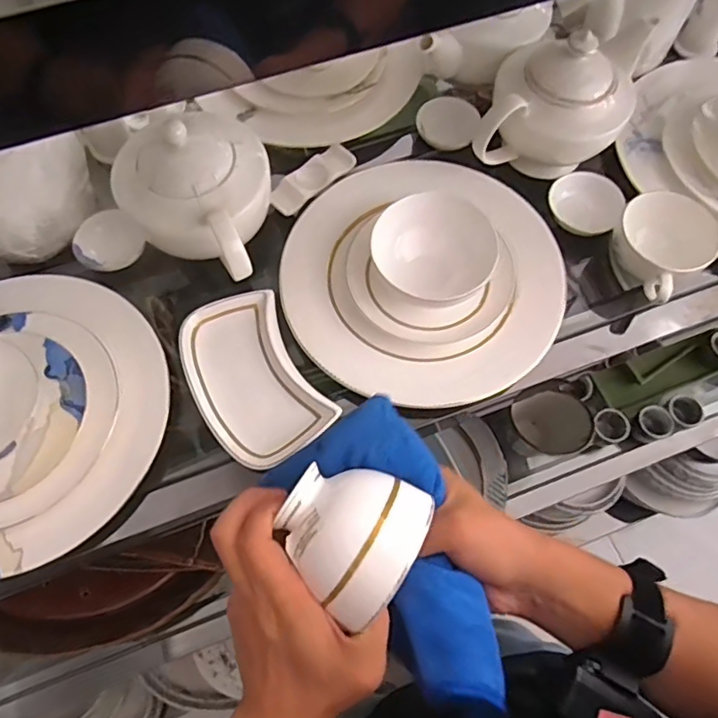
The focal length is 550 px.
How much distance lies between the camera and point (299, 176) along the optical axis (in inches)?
22.39

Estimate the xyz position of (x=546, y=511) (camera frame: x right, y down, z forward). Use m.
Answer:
(0.390, 0.318, 1.146)

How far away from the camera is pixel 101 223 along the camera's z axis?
531mm

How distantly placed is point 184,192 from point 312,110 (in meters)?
0.222

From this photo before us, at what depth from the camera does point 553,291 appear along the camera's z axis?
504 mm

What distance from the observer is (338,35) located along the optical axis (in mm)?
532

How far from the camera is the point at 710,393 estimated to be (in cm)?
125.1

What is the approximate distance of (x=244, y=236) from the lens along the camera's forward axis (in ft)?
1.683

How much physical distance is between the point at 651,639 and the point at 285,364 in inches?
13.12

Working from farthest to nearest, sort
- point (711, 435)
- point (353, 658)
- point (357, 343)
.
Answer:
1. point (711, 435)
2. point (357, 343)
3. point (353, 658)

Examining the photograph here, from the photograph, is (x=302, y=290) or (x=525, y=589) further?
(x=302, y=290)

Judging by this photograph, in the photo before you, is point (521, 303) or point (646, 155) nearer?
point (521, 303)

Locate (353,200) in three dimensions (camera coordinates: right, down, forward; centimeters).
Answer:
(-0.6, -16.2, 56.2)

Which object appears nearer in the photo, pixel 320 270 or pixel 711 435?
pixel 320 270

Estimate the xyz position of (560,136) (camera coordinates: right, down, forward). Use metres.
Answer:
(0.193, -0.212, 0.526)

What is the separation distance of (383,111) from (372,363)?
0.304 metres

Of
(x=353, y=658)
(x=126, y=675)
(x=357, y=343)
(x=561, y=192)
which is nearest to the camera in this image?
(x=353, y=658)

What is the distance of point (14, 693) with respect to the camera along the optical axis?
1020 millimetres

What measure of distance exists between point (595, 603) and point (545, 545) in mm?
43

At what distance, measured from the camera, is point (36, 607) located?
727mm

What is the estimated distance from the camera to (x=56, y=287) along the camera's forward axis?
52.0cm

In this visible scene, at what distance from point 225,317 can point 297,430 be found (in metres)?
0.130

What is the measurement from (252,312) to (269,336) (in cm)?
3.1
